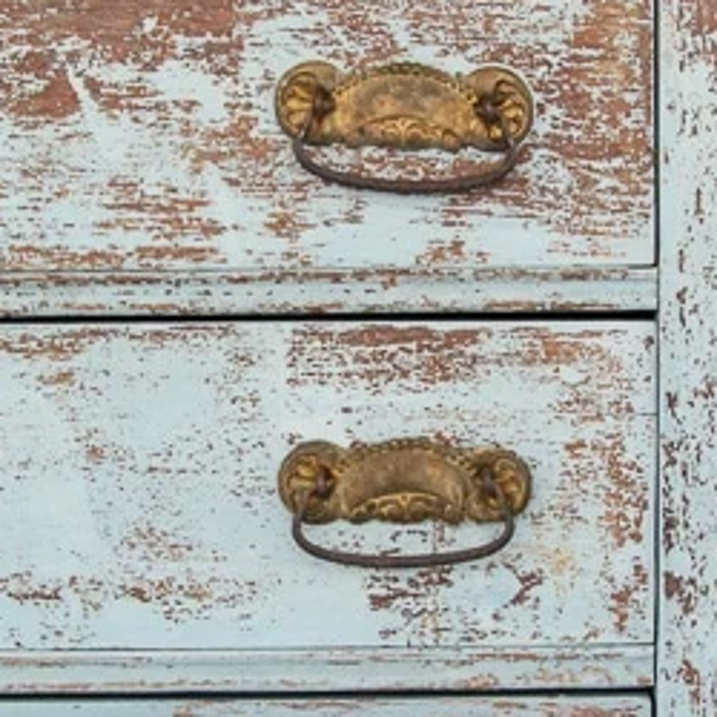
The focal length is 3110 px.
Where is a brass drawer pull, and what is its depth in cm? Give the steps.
Location: (405, 121)
Endpoints: (276, 113), (532, 127)
Apparent size = √((532 − 276)² + (127 − 113)²) = 256 px
Real size ≈ 11.7 cm
Distance = focal length × real size / apparent size = 3110 × 11.7 / 256 = 142.1 cm
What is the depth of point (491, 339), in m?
1.437
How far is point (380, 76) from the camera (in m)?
1.422
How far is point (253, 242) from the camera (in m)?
1.432
